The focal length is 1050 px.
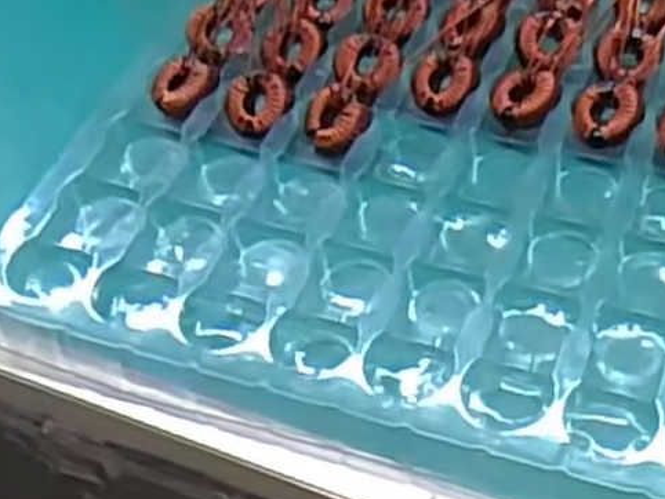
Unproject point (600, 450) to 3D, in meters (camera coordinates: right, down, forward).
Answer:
(0.087, 0.065, 0.331)

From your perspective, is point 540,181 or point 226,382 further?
point 540,181

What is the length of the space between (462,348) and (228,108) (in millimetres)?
150

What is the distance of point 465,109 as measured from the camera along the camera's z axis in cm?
42.3

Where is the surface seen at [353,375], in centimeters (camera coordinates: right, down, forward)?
(0.7, 4.2, 34.9)

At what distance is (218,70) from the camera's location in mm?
450

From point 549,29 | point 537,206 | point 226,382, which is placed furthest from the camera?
point 549,29

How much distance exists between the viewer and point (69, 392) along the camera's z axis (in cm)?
38.3

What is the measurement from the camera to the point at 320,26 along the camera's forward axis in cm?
45.9

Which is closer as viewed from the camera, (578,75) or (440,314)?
(440,314)

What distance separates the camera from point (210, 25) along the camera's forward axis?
1.508ft

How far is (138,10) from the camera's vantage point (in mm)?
560

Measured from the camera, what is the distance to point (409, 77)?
438 millimetres

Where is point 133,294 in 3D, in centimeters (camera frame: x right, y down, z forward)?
(-7.2, 1.7, 39.5)

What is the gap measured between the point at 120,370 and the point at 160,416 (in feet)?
0.07

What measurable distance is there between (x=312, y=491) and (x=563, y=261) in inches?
4.86

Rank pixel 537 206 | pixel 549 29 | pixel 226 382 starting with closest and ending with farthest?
pixel 226 382, pixel 537 206, pixel 549 29

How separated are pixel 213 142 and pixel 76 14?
0.528 ft

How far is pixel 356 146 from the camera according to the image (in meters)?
0.41

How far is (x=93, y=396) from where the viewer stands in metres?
0.38

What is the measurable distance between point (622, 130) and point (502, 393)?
4.78 inches

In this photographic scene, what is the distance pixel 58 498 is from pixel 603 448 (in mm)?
906

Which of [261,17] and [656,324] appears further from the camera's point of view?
[261,17]
